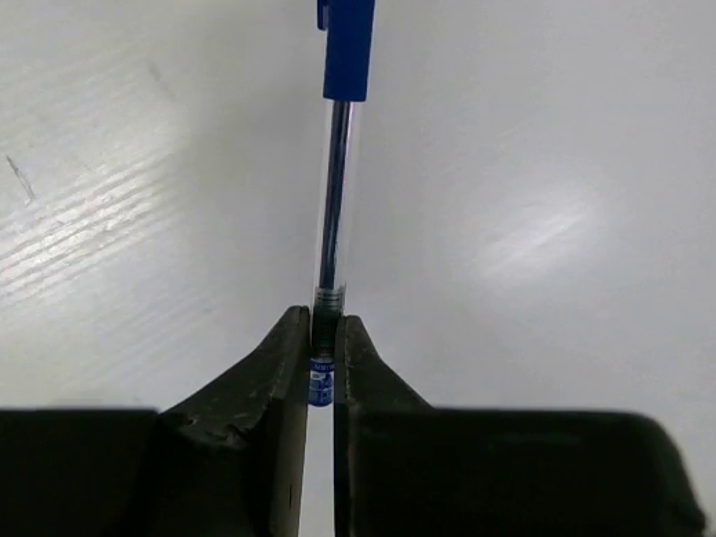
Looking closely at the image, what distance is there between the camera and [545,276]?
257 mm

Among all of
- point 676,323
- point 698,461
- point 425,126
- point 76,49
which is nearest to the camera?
point 76,49

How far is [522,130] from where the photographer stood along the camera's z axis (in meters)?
0.23

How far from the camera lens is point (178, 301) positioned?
220 mm

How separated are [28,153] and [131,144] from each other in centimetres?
3.6

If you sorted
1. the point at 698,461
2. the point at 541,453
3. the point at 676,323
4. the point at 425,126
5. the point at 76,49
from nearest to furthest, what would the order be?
the point at 541,453
the point at 76,49
the point at 425,126
the point at 676,323
the point at 698,461

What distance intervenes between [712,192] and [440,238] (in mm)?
141

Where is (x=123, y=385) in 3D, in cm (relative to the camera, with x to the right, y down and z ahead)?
(-9.8, 4.9, 22.4)

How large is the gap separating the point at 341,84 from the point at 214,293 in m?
0.13

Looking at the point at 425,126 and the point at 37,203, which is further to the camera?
the point at 425,126

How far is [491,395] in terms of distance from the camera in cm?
26.9

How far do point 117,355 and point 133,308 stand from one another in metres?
0.02

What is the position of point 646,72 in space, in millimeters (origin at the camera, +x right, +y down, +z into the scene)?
(128, -87, 240)

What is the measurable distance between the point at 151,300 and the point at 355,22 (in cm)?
14.9

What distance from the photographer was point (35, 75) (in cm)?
18.5

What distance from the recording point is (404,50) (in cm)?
21.3

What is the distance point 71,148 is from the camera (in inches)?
7.66

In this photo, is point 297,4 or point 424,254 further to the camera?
point 424,254

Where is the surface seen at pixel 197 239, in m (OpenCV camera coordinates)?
(-0.064, -0.012, 0.215)

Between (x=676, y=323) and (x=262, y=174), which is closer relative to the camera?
(x=262, y=174)

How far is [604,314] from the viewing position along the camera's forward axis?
27.1 centimetres

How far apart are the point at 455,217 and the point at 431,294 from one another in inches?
1.43

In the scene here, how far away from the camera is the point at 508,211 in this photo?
24.3 cm
